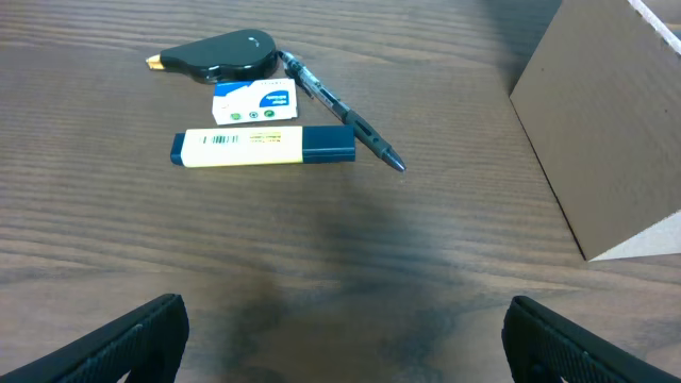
The span of the highlighter at <232, 147> from edge to edge is 2.5 cm.
Of the blue-and-white eraser at <249, 101> and the black tape dispenser at <232, 56>, the object with the longer maximum extent is the black tape dispenser.
Lengthwise, the highlighter at <232, 147> comes in at around 11.3 cm.
Seen from the camera, the highlighter at <232, 147> lies at a depth of 21.5 cm.
Relative to the camera, the black tape dispenser at <232, 56> sits at a depth of 25.3 cm.
